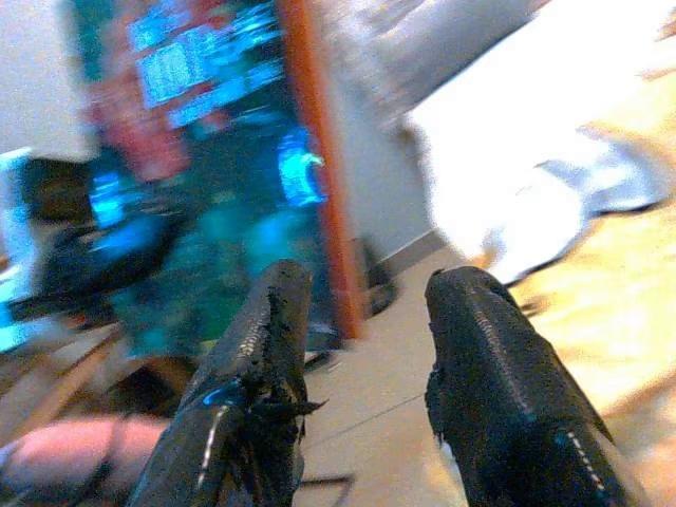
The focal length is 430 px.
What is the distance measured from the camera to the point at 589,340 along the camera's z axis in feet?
0.87

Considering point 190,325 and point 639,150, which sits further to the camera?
point 639,150

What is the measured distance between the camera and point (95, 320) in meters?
0.24

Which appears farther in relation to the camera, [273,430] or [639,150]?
[639,150]

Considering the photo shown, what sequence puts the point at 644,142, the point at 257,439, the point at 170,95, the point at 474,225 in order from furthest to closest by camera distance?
the point at 474,225 > the point at 644,142 > the point at 170,95 > the point at 257,439

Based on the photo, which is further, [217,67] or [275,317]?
[217,67]

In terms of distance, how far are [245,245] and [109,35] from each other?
0.13 m

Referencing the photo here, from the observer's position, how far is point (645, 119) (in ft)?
1.03

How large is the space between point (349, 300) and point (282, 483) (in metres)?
0.12

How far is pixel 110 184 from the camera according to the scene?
0.23m

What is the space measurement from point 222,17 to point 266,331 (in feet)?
0.53

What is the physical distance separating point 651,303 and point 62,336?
354 millimetres

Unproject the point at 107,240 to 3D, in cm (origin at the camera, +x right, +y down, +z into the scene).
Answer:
(-12.4, -0.5, 22.7)

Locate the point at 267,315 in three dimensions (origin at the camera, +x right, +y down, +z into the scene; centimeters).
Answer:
(-1.2, 1.1, 7.3)

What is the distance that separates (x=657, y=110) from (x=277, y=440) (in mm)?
372

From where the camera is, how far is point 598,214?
1.031 ft

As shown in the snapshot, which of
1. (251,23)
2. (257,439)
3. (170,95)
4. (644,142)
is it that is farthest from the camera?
(644,142)

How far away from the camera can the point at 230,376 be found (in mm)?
61

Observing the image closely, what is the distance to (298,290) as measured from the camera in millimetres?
90

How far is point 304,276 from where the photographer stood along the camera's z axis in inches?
3.90

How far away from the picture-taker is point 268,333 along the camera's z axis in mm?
69

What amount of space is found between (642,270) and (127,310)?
316 mm

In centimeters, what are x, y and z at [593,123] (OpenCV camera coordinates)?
(21.6, -10.8, 35.8)
